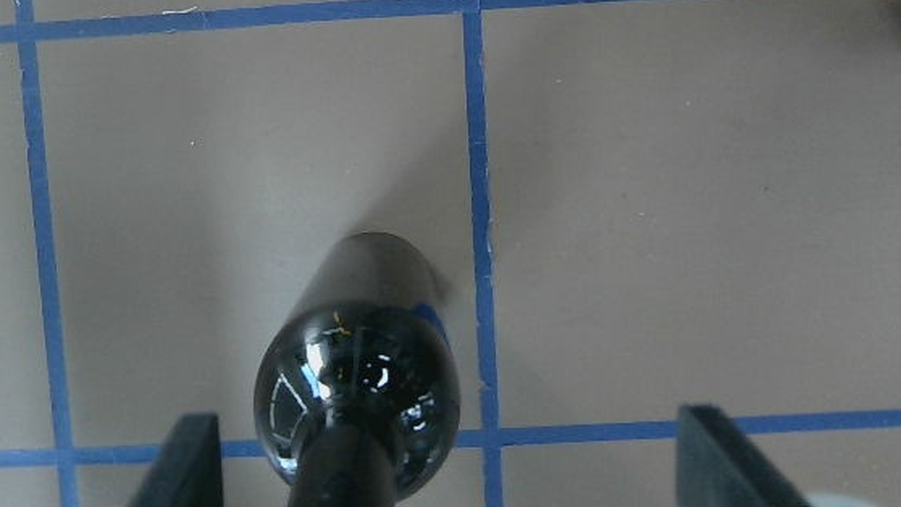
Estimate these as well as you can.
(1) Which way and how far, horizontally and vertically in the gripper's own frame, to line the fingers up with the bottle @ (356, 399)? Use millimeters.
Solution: left: 22 millimeters / down: 27 millimeters
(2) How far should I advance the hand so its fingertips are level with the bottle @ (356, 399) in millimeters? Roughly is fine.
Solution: around 74 millimeters
